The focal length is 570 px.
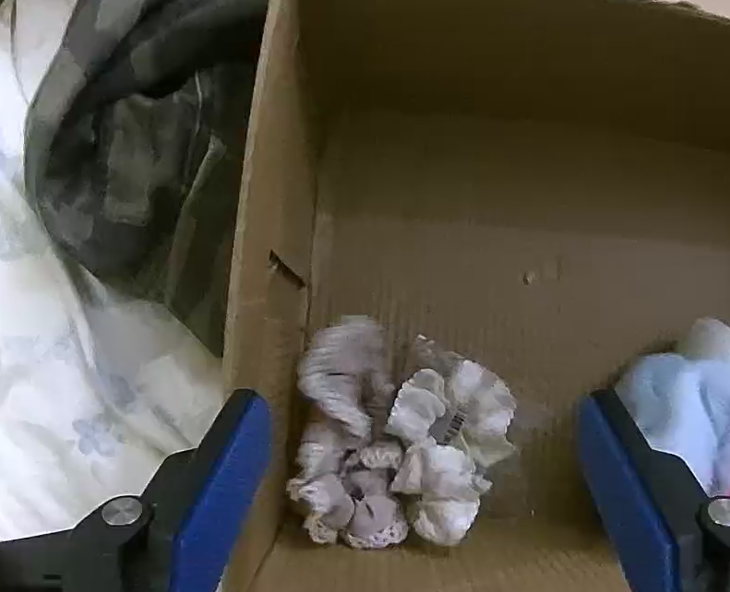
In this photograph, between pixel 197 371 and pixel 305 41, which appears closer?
pixel 305 41

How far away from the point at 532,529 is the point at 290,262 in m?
0.141

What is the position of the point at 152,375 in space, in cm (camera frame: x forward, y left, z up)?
(24.1, 9.5, -3.7)

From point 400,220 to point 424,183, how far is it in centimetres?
2.0

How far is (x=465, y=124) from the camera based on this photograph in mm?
243

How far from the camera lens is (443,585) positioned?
0.157 metres

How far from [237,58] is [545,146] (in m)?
0.149

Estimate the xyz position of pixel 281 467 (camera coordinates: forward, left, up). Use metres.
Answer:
(0.189, 0.029, -0.059)

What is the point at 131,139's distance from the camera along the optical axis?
229 mm

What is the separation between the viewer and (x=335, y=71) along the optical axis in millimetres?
207

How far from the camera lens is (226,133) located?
0.749ft

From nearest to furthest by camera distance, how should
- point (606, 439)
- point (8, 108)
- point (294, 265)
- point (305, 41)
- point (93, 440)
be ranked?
point (606, 439)
point (305, 41)
point (294, 265)
point (93, 440)
point (8, 108)

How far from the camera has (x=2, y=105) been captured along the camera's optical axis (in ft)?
0.957

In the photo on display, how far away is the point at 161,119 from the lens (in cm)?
22.3

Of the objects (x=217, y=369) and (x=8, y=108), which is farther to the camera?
(x=8, y=108)

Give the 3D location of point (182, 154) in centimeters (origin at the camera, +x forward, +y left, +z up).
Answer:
(22.0, 7.6, 5.7)

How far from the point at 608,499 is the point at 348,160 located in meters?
0.187

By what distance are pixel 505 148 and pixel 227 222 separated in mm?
125

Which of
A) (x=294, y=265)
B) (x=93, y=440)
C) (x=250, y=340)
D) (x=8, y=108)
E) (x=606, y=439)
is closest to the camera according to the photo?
(x=606, y=439)

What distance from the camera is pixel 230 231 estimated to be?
0.743 feet

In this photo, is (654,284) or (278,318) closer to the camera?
(278,318)

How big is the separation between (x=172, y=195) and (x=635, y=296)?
8.01 inches

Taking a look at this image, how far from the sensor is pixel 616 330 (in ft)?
0.757
